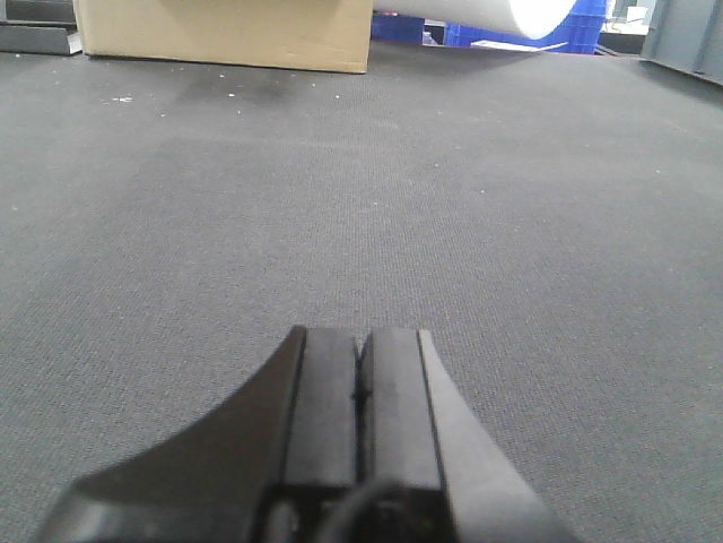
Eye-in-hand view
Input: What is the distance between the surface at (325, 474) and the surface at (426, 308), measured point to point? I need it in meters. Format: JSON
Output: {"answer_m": 0.290}
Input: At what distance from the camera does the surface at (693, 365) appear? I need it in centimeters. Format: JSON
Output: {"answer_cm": 32.8}
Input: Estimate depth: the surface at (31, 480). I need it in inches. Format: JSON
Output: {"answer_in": 9.1}
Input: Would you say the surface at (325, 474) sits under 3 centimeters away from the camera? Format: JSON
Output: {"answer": false}
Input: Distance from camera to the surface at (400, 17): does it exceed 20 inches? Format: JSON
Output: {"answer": true}
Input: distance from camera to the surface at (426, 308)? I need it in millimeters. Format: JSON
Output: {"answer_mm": 359}
